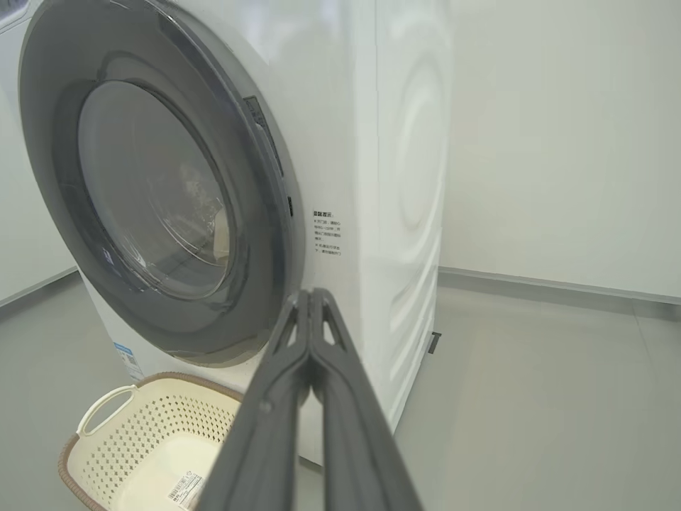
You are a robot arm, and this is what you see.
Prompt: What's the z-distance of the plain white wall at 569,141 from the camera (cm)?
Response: Approximately 79.2 cm.

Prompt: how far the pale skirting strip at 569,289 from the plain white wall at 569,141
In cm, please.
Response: Roughly 39.1 cm in a straight line.

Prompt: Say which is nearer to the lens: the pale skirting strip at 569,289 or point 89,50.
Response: Point 89,50 is closer.

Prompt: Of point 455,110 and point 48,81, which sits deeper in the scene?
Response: Point 455,110, it's more distant.

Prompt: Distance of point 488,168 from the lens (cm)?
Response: Close to 87.6 cm.

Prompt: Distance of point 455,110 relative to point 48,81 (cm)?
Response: Best guess: 78.4 cm.

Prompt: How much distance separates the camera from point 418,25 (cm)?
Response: I'd estimate 37.4 cm.

